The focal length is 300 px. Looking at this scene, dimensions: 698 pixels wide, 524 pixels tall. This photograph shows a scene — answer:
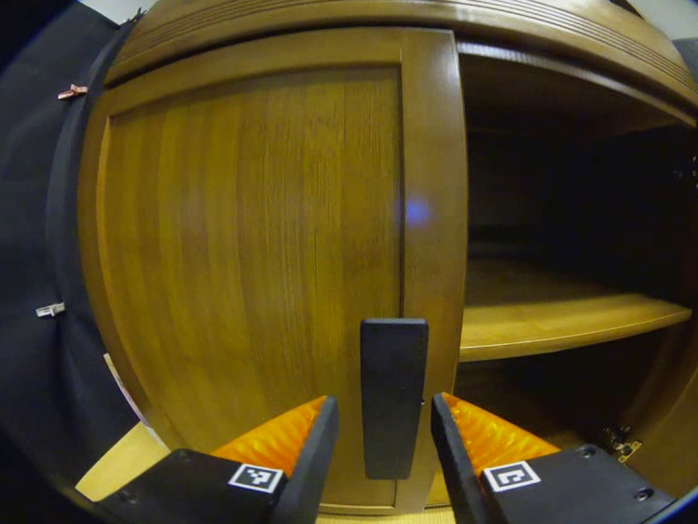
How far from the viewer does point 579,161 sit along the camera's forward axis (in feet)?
1.164

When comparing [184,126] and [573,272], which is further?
[573,272]

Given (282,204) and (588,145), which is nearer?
(282,204)

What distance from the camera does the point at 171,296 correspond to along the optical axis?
0.567 ft

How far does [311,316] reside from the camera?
0.165m

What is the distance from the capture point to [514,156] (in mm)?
465

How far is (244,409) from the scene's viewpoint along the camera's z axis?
189 millimetres

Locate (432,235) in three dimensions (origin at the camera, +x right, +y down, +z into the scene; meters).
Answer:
(0.043, -0.015, 0.147)

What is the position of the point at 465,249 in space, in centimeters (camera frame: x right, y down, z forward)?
(6.1, -0.7, 14.7)

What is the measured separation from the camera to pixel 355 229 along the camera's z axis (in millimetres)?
152

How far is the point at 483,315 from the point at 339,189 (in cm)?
17.1

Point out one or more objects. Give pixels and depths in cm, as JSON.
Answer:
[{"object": "shelf", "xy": [561, 318], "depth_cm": 20.2}]

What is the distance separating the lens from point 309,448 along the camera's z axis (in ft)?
0.302

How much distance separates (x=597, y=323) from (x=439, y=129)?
21.5 centimetres

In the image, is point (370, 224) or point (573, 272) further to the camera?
point (573, 272)

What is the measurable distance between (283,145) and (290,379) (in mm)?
158

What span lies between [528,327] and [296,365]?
172mm

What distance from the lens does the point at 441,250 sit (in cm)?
14.8
